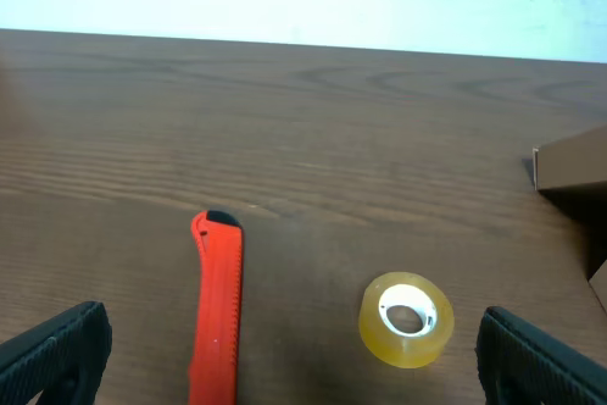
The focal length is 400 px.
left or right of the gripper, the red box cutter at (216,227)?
left
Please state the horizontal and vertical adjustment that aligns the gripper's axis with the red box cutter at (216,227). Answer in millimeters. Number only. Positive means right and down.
(-53, 80)
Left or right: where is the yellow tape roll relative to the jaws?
right
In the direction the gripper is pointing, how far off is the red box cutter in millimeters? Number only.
172
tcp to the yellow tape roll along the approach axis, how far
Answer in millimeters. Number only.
88
